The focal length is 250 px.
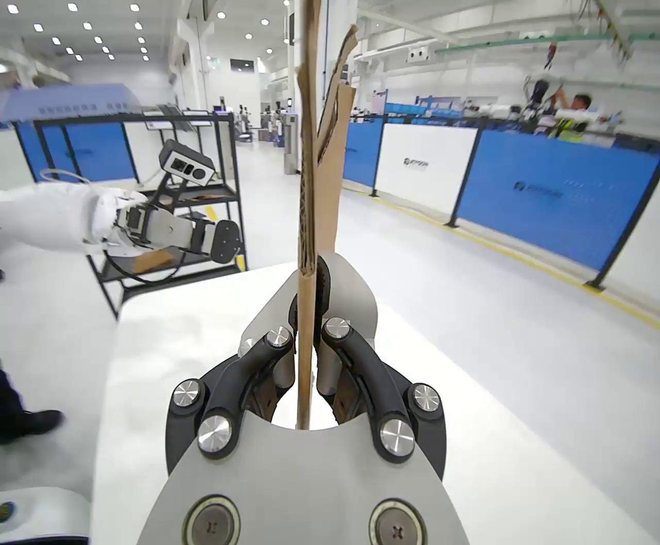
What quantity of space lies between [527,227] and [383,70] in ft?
14.79

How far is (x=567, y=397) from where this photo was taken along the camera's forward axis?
1.05 m

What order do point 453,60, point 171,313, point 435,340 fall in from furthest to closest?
1. point 453,60
2. point 435,340
3. point 171,313

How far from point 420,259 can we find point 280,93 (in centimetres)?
471.2

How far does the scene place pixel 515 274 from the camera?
1.96m

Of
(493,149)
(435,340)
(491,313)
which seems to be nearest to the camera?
(435,340)

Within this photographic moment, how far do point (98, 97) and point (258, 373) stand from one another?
4983 millimetres

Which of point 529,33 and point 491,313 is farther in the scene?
point 529,33

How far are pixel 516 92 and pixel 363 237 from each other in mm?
3494

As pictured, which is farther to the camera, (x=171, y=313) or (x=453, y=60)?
(x=453, y=60)

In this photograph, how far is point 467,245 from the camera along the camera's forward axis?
2393mm

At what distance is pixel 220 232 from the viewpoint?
0.32 metres

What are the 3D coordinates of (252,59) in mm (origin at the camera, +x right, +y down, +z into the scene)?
(-1218, -4116, 4633)

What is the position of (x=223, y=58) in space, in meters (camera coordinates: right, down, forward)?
(-1.719, -3.965, 4.437)

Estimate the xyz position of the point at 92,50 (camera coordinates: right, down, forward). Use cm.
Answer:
(-383.9, -381.9, 386.0)

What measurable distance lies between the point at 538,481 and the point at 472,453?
8.9 centimetres

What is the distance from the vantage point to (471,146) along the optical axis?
251.7cm

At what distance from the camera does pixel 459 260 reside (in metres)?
2.12

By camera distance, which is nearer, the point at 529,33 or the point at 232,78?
the point at 529,33

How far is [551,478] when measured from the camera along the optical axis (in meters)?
0.30

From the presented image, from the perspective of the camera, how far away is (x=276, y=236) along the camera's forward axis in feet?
7.88

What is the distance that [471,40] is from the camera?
3607 millimetres

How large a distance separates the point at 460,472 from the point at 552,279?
2.37 meters
